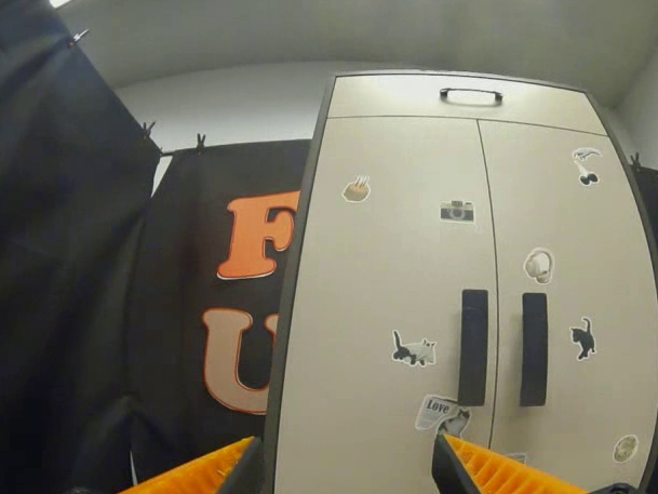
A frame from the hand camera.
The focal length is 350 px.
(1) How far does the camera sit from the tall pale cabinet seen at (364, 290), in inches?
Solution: Maybe 16.5 in.
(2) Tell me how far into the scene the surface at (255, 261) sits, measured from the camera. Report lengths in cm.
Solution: About 99.6 cm.
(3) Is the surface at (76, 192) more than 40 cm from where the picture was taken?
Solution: Yes.
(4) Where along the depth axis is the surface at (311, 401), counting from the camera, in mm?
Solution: It's about 369 mm away.
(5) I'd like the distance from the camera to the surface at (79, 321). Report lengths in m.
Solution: It's roughly 0.689 m from the lens.
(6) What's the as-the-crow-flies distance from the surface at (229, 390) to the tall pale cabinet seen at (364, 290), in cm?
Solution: That's roughly 68.0 cm.
